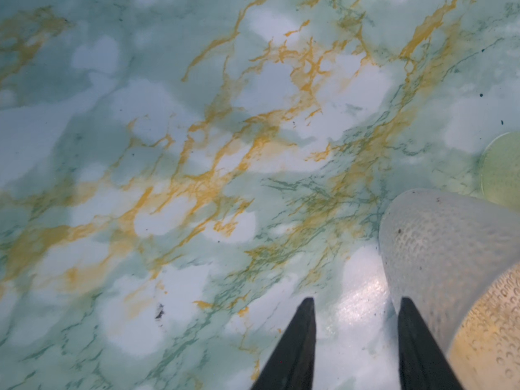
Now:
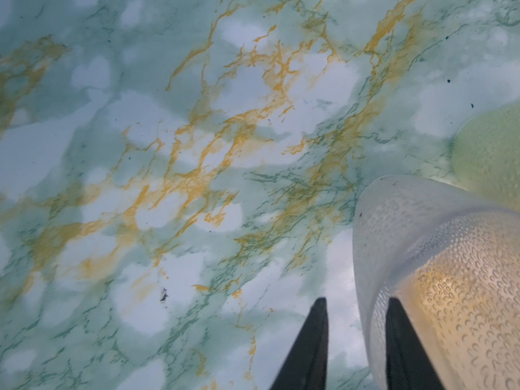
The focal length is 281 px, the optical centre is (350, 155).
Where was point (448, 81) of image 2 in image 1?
[481, 95]
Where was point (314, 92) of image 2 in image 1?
[344, 96]
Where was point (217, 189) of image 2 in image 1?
[230, 195]
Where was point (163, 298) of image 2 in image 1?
[158, 315]
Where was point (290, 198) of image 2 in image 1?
[310, 209]
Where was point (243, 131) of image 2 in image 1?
[264, 132]
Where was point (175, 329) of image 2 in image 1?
[169, 351]
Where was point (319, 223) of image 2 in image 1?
[338, 237]
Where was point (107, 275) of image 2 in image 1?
[95, 288]
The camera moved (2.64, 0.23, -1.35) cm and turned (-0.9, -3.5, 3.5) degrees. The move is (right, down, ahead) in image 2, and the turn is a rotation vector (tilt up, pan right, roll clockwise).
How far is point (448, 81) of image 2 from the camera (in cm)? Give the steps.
In image 1: (481, 95)
Lens distortion: small, but non-square pixels can throw off triangulation
Depth by eye ~ 18.7 cm
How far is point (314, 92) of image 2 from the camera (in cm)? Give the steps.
In image 1: (344, 96)
Lens distortion: small
Without the rotation = (344, 96) rotated by (0.9, 3.5, -3.5) degrees = (357, 91)
Shift in x = 357 - 314 = 43 px
Pixels from centre = 357 - 350 = 7 px
Depth = (focal length * move right - pixels from centre * move ahead) / shift = (281 * 2.64 - 7 * (-1.35)) / 43 = (741.84 - (-9.45)) / 43 = 751.29 / 43 = 17.5 cm
